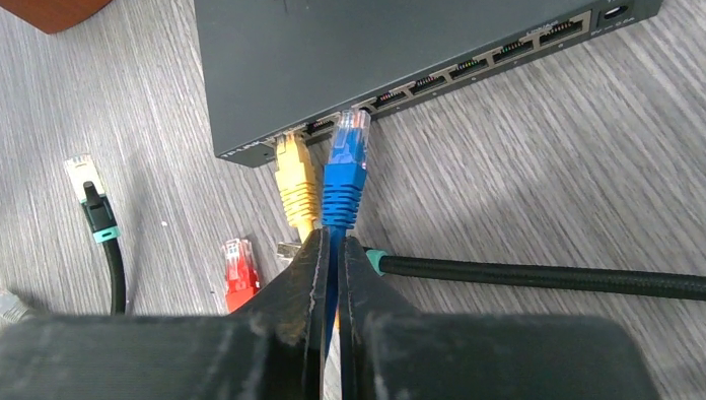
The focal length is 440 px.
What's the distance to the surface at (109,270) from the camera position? Roughly 0.231 meters.
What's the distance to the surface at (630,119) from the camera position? Roughly 0.137 meters.
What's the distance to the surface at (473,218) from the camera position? Roughly 0.154 meters.
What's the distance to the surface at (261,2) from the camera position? Roughly 0.173 meters.
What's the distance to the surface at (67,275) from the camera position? Roughly 0.245 meters.
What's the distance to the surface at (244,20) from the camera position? Roughly 0.175 meters.
